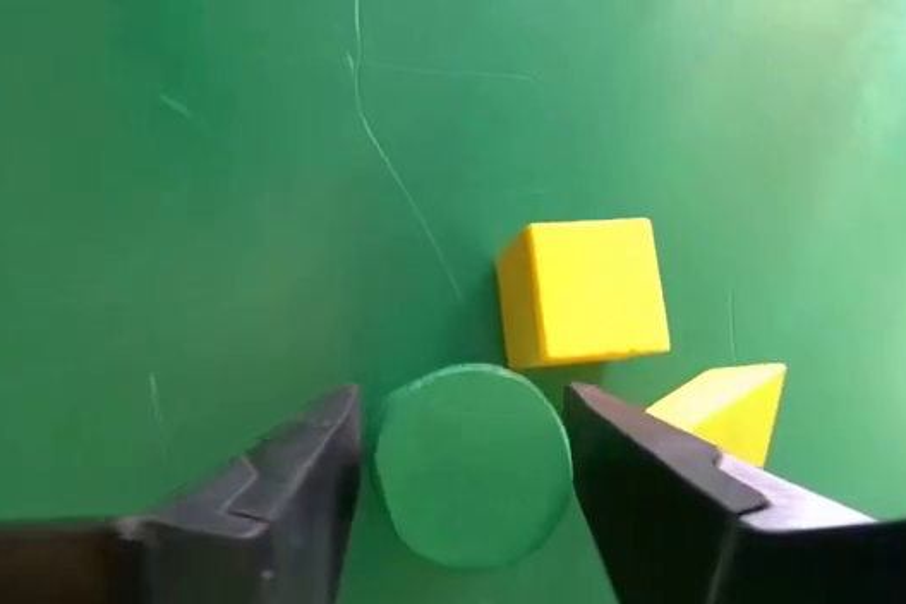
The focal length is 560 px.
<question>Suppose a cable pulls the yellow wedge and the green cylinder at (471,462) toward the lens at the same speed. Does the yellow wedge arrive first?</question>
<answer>no</answer>
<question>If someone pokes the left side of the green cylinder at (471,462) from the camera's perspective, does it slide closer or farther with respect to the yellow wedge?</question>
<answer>closer</answer>
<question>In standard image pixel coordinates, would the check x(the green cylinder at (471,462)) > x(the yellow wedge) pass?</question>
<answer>no</answer>
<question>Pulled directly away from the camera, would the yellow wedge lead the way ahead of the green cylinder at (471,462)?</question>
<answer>yes</answer>
